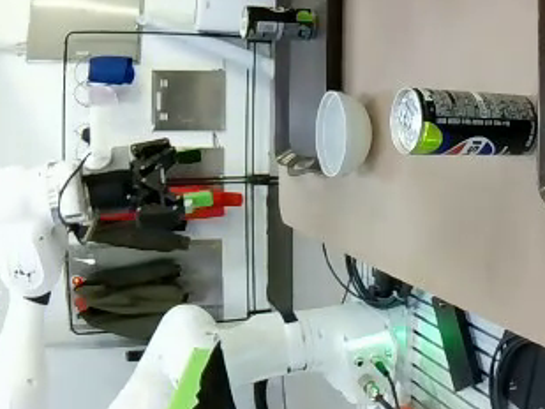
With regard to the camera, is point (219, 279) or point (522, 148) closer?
point (522, 148)

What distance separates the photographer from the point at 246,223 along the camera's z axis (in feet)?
12.728

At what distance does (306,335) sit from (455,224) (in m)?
0.549

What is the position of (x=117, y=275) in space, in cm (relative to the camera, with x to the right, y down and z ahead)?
(-93.5, 42.5, 377.2)

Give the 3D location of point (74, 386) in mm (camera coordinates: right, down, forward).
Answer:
(-1272, 1143, 3857)

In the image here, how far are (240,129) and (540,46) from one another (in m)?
3.438

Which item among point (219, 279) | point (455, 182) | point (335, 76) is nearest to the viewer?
point (455, 182)

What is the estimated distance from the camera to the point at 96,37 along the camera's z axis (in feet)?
12.158

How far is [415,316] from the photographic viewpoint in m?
1.020

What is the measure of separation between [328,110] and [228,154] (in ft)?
9.967

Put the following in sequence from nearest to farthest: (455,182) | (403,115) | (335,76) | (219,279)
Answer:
(403,115), (455,182), (335,76), (219,279)

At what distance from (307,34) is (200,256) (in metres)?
2.959

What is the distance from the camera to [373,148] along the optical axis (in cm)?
84.2

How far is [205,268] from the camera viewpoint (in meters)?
3.865

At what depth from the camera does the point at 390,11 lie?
0.770 metres

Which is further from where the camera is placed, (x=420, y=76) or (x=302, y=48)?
(x=302, y=48)

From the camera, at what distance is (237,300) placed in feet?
12.836

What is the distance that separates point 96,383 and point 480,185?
3717 millimetres

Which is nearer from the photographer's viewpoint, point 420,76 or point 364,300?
point 420,76

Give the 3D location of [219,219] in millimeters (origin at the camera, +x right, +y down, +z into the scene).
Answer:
(-320, 90, 3848)

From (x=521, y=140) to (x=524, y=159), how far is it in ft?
0.089

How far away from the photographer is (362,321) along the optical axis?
112.1 cm

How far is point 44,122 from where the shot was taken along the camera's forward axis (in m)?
3.708
